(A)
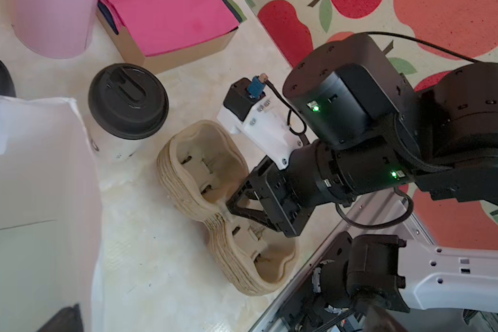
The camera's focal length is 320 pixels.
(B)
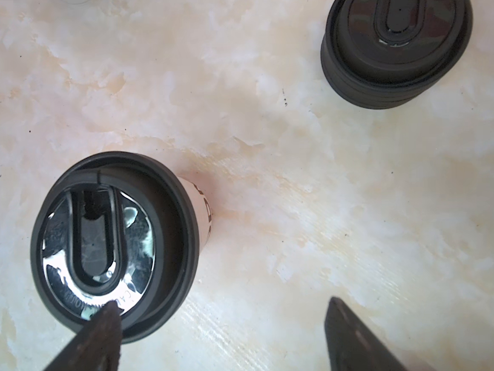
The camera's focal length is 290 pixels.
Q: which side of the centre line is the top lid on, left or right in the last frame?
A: right
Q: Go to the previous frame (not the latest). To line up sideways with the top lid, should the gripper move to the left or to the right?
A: left
